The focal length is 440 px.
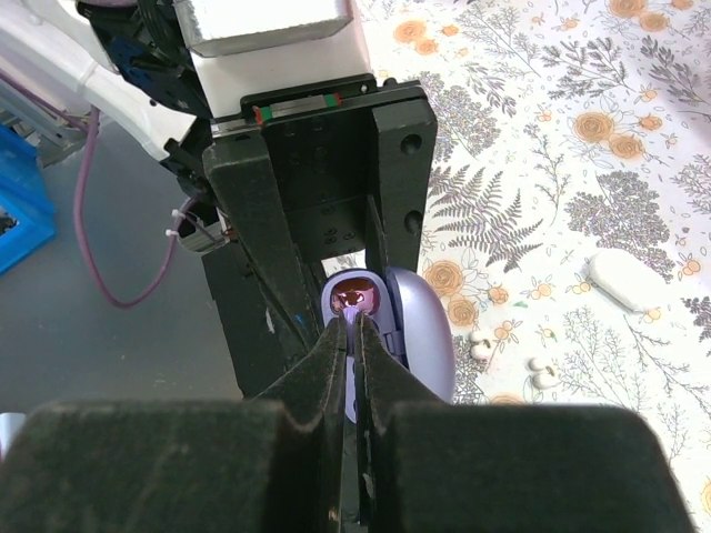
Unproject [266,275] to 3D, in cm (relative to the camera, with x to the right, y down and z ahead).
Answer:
(-3.5, 0.2, 16.9)

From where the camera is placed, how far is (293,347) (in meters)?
0.47

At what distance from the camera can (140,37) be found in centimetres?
23.3

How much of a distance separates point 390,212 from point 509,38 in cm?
50.1

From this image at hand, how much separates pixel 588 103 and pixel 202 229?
48.1cm

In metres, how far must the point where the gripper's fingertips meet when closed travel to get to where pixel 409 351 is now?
0.02

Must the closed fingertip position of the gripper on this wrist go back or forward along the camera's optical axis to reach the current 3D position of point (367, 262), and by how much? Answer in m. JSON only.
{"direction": "forward", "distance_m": 0.073}

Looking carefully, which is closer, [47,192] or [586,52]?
[586,52]

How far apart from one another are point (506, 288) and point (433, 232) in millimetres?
97

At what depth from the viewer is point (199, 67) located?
0.14m

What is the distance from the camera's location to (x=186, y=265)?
1.794ft

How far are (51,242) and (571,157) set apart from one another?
2.273ft

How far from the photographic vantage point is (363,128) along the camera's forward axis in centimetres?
15.7

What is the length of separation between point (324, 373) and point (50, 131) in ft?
2.57

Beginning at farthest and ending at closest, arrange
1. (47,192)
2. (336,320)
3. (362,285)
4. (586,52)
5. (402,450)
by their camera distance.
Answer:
(47,192), (586,52), (362,285), (336,320), (402,450)

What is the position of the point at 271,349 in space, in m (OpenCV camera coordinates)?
(-0.092, 0.085, 0.475)

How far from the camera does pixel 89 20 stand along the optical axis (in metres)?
0.23

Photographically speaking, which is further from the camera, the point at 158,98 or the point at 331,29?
the point at 158,98

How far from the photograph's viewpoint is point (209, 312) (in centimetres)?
51.3

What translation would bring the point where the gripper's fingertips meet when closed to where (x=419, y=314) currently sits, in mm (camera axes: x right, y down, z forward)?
(23, -4, 1)

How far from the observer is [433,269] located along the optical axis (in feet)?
1.51

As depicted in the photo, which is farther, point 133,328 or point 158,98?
point 133,328

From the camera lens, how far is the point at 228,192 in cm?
14.6

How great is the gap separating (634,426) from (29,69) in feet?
2.60

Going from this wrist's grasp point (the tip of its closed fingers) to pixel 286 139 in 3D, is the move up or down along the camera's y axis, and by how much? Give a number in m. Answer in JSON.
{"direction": "up", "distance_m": 0.066}

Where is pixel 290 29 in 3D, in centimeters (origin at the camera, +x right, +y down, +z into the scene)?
(-1.6, -5.9, 10.6)

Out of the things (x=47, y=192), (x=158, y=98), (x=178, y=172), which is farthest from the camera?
(x=47, y=192)
